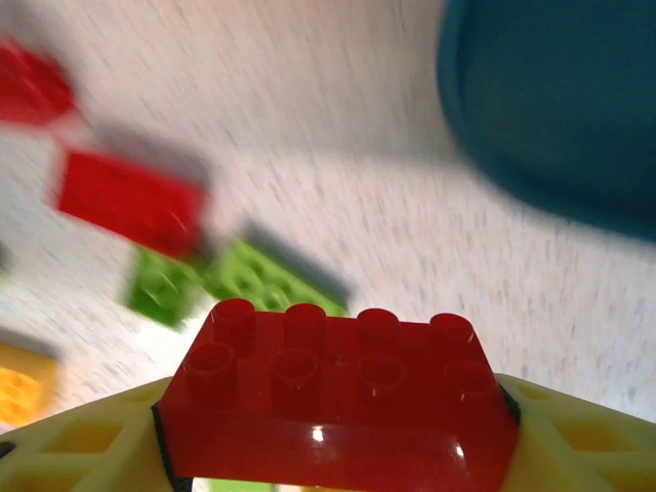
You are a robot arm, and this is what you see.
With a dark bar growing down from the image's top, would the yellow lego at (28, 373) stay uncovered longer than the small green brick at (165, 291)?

yes

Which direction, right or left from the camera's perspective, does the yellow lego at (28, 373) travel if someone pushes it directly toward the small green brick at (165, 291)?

right

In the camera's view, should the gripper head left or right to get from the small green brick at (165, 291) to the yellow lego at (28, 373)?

left

